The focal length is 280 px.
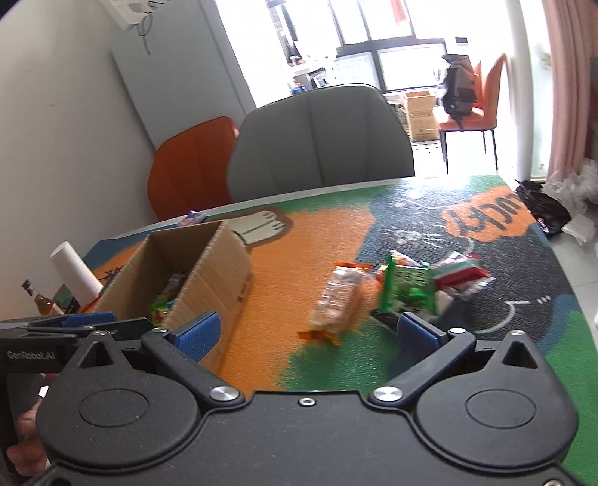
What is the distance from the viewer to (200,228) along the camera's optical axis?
357mm

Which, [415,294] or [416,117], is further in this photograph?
[416,117]

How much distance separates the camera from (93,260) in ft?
2.244

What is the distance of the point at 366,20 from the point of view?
216.0 cm

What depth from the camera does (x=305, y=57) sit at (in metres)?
2.461

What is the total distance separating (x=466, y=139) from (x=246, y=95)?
201.3 cm

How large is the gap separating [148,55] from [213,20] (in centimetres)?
31.3

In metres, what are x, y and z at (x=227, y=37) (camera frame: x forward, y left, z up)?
(0.722, 0.269, 0.713)

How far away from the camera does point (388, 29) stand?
7.157ft

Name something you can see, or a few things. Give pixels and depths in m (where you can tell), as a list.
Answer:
- red-and-white pack (461, 274): 0.244 m
- green pack (409, 289): 0.238 m
- white roll (76, 272): 0.453 m
- bottle (40, 301)
- open cardboard box (228, 272): 0.326 m
- clear cracker pack (336, 299)

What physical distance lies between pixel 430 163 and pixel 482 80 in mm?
797

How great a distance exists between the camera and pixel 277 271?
0.395m

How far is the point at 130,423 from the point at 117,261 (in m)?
0.730

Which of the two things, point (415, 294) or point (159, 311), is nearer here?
point (415, 294)

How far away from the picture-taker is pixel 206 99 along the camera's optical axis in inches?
34.96

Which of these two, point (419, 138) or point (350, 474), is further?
point (419, 138)

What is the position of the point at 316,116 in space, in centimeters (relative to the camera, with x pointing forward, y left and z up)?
(66.6, -2.2, 33.7)

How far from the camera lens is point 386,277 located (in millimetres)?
259
